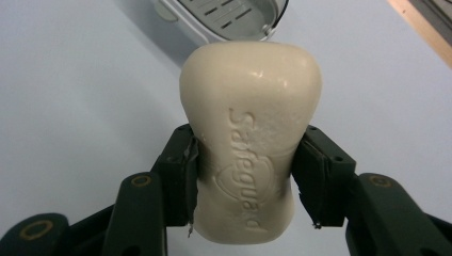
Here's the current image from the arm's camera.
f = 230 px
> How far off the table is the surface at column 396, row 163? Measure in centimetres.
0.0 cm.
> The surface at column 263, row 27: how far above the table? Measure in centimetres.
5.3 cm.
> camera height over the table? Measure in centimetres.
20.1 cm.
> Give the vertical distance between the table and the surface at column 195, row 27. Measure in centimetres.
4.9 cm.
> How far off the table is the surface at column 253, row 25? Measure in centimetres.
5.2 cm.
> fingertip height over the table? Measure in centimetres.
9.3 cm.
